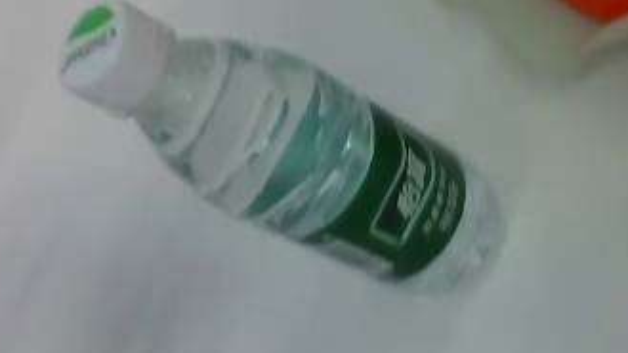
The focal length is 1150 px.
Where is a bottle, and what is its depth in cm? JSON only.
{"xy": [273, 142], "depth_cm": 37.7}
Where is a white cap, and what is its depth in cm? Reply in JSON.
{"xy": [117, 48], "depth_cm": 34.0}
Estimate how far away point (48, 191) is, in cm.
68.1
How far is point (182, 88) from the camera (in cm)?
35.8
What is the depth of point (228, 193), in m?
0.38
